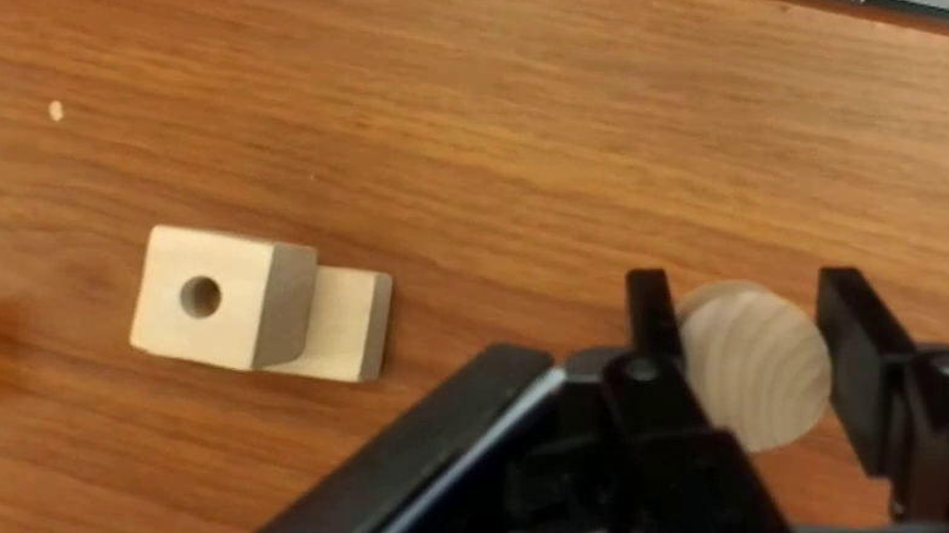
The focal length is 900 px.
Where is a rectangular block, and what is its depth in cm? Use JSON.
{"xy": [226, 292], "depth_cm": 21.7}
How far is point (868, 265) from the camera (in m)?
0.252
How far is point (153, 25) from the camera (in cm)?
27.3
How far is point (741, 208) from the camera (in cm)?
25.5
